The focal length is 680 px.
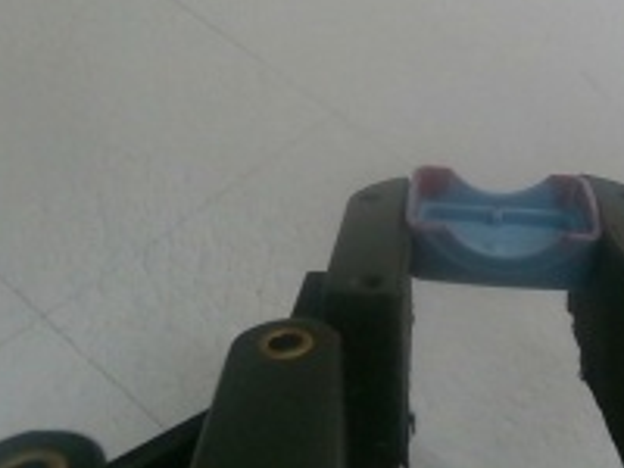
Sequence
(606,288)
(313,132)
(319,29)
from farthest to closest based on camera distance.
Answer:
(319,29)
(313,132)
(606,288)

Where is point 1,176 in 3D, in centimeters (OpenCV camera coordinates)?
(-6.9, -1.3, 16.6)

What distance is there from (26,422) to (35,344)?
0.016m

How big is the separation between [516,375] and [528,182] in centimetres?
6.3

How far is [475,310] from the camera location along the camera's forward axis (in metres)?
0.158

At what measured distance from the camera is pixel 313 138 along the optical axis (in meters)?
0.187

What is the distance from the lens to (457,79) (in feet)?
0.698

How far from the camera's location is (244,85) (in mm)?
196

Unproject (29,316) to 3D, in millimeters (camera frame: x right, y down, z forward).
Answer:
(-54, 16, 146)

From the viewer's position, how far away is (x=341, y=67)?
208mm

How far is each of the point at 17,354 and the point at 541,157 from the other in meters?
0.142

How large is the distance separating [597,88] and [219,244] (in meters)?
0.144

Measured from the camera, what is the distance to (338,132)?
19.0 centimetres

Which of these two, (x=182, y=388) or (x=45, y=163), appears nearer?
(x=182, y=388)

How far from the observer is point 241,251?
0.530ft

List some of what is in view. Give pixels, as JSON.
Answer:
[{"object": "blue cap", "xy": [497, 232]}]

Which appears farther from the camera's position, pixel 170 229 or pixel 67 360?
pixel 170 229

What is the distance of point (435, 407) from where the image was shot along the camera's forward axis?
14.2cm
